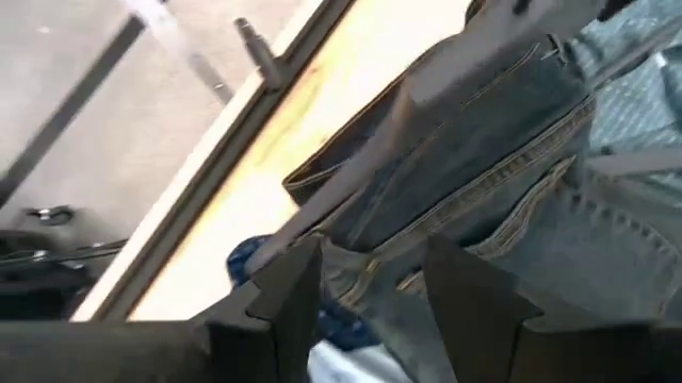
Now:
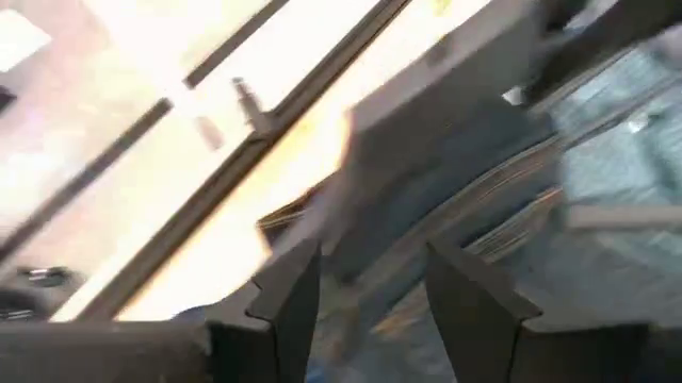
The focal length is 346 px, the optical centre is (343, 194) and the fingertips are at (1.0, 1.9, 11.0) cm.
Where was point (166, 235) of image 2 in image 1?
[191, 197]
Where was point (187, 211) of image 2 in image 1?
[208, 169]
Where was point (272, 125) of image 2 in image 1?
[284, 71]
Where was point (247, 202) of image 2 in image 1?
[268, 157]
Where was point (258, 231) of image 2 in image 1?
[283, 186]
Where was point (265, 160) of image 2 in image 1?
[281, 110]
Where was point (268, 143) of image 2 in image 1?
[281, 91]
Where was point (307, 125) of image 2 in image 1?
[319, 67]
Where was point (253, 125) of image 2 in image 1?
[264, 73]
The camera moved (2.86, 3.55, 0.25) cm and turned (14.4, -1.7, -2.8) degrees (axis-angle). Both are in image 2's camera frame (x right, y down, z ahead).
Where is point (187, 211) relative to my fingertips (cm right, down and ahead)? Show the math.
Match in image 1: (208, 169)
Lens distortion: small
Corrected for the turn = (208, 169) rotated by (-14.4, 1.7, 2.8) degrees = (218, 250)
Disparity in y = 250 - 211 = 39 px
Pixels from centre = 250 - 194 = 56 px
Depth = (focal length * move down - pixels from centre * move ahead) / disparity = (346 * 3.55 - 56 * 0.25) / 39 = (1228.3 - 14) / 39 = 1214.3 / 39 = 31.1 cm
Right of the camera ~ -14.2 cm
Down from the camera ~ 1.5 cm
Offset = (right, down, depth) - fingertips = (-14.2, 1.5, 31.1) - (1.0, 1.9, 11.0) = (-15.2, -0.4, 20.1) cm
Would closing now pinch that exact spot? no
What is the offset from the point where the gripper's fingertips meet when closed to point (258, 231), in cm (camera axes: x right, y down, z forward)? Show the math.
Match in image 1: (283, 186)
Lens distortion: small
Corrected for the turn = (283, 186) rotated by (-14.4, 1.7, 2.8) degrees = (291, 271)
Disparity in y = 271 - 231 = 40 px
Pixels from centre = 271 - 194 = 77 px
Depth = (focal length * move down - pixels from centre * move ahead) / disparity = (346 * 3.55 - 77 * 0.25) / 40 = (1228.3 - 19.25) / 40 = 1209.05 / 40 = 30.2 cm
Right of the camera = (x - centre x) * depth / focal length = (258 - 343) * 30.2 / 346 = -7.4 cm
Down from the camera = (y - centre y) * depth / focal length = (231 - 194) * 30.2 / 346 = 3.2 cm
Offset = (right, down, depth) - fingertips = (-7.4, 3.2, 30.2) - (1.0, 1.9, 11.0) = (-8.4, 1.3, 19.2) cm
Would closing now pinch that exact spot? no
